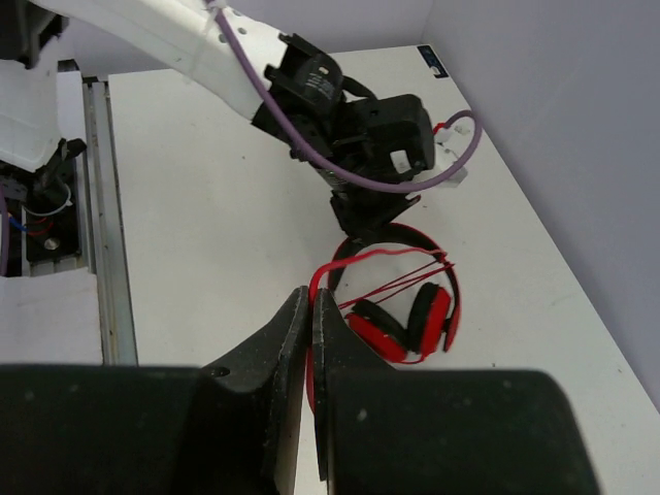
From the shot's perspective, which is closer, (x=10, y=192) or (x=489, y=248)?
(x=10, y=192)

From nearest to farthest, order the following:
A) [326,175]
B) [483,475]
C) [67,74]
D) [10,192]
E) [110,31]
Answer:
[483,475] → [110,31] → [326,175] → [10,192] → [67,74]

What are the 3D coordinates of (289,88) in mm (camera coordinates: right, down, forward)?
(-33, -132, 320)

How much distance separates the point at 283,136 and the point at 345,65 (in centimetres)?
59.6

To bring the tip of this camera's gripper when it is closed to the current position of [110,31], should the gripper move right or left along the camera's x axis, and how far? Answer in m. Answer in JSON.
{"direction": "left", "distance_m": 0.164}

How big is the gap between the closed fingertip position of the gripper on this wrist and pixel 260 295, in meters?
0.46

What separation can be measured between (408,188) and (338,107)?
105 mm

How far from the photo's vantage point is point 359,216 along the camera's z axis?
1.571 ft

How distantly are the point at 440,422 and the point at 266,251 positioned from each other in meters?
0.61

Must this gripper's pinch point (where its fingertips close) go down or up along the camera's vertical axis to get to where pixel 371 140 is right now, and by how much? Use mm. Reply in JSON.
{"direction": "up", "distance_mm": 120}

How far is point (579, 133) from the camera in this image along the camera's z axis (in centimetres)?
63.6

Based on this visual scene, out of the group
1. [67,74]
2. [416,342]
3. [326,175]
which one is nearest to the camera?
[326,175]

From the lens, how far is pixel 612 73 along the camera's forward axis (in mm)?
567

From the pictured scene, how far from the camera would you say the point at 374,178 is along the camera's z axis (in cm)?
40.1

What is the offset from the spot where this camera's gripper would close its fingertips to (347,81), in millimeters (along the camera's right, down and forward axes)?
(22, -177, 226)

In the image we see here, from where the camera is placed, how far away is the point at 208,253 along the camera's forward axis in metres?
0.62

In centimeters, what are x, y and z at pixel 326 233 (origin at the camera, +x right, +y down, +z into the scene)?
(-0.7, -3.3, 66.3)

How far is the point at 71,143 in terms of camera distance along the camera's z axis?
0.62 m

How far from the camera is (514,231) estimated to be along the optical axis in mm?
716

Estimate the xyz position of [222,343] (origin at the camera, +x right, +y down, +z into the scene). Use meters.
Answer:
(-0.150, 0.125, 0.558)

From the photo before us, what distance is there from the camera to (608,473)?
545mm

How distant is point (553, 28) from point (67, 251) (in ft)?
2.71

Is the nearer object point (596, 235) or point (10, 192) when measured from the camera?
point (10, 192)

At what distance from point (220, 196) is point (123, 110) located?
0.855 ft

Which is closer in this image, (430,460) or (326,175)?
(430,460)

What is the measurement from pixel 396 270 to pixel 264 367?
582mm

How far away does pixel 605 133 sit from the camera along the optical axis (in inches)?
23.40
